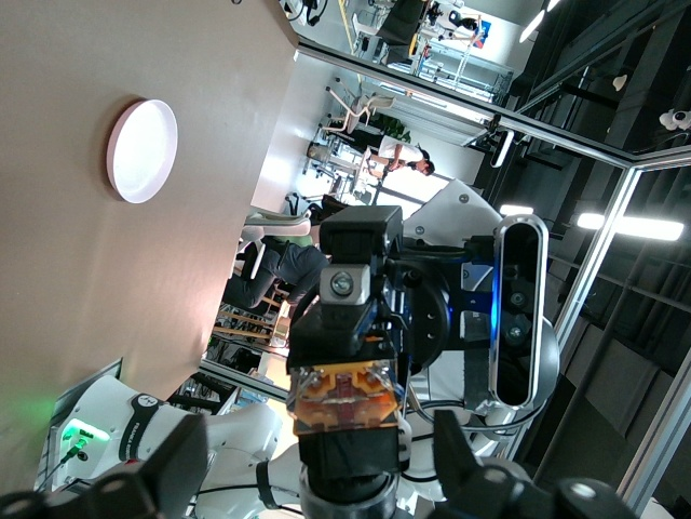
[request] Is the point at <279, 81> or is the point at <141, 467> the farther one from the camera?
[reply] the point at <279, 81>
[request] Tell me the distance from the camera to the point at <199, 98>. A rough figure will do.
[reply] 843 millimeters
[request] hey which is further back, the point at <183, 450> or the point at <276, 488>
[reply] the point at <276, 488>
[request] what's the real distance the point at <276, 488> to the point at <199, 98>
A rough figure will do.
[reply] 745 millimeters
